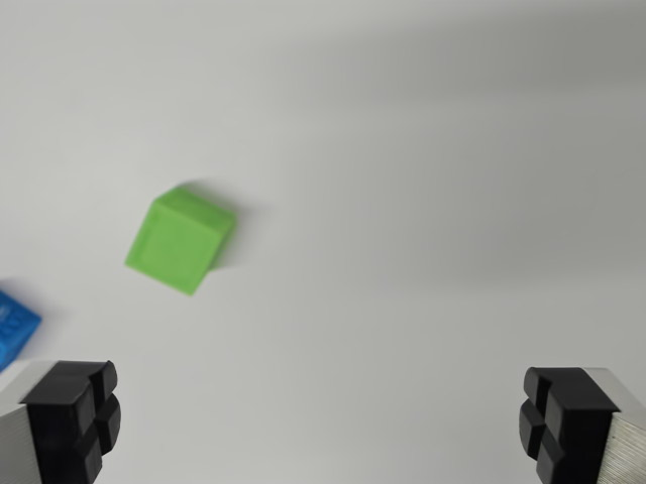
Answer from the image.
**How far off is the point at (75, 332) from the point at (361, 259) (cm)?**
25.5 centimeters.

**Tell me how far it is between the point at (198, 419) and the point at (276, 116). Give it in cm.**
28.0 centimeters.

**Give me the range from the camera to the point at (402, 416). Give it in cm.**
46.4 centimeters.

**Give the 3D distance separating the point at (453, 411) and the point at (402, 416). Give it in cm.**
4.6 centimeters.

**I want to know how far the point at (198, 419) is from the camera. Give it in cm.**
46.7 centimeters.

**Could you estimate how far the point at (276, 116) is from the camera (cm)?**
39.2 centimeters.

